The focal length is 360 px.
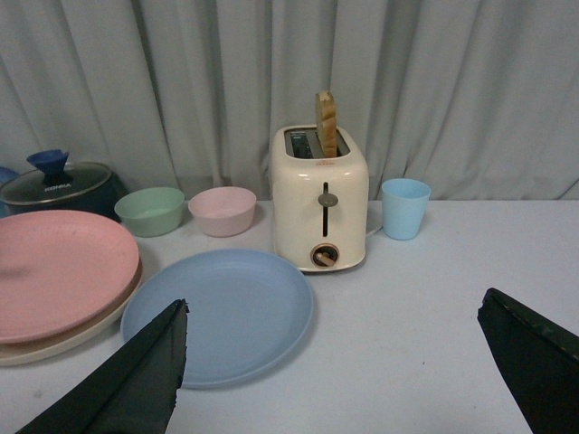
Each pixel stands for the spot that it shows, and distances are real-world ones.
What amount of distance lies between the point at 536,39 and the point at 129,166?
2.292 ft

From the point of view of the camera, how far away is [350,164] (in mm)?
459

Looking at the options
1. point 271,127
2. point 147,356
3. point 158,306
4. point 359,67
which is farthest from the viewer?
point 271,127

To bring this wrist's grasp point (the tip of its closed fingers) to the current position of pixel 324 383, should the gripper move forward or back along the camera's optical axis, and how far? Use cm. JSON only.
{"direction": "forward", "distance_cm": 26.9}

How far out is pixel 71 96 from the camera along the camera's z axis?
23.60 inches

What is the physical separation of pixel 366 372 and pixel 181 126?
49.3 cm

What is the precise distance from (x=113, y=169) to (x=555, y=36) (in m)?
0.76

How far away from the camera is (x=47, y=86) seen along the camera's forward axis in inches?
23.78

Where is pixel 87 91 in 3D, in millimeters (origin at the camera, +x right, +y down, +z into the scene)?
(-342, -219, 602)

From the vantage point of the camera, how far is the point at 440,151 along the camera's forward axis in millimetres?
637

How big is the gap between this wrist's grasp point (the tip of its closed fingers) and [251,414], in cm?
29.4

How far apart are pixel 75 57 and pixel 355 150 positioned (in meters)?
0.47

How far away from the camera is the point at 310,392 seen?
0.36 m

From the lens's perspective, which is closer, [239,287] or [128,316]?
[128,316]

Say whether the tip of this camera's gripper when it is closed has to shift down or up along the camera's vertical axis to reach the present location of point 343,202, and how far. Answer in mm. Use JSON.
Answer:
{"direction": "up", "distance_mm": 46}

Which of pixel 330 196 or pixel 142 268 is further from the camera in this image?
pixel 142 268

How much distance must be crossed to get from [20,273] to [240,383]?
1.238 feet

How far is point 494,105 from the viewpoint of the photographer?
0.59 m

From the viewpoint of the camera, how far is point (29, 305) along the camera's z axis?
18.39 inches

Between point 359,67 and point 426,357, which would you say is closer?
point 426,357

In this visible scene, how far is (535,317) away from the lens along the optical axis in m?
0.08

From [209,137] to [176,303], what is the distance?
561 mm

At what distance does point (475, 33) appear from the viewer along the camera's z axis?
0.53 metres

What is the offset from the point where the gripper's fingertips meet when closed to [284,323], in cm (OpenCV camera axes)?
(-1.4, 10.0, 33.2)

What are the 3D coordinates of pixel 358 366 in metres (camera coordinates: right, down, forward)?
(0.074, 0.157, 0.387)

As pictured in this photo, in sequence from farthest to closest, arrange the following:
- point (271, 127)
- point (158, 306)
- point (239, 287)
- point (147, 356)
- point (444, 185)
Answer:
1. point (444, 185)
2. point (271, 127)
3. point (239, 287)
4. point (158, 306)
5. point (147, 356)

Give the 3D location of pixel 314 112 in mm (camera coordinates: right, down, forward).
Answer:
(41, -183, 604)
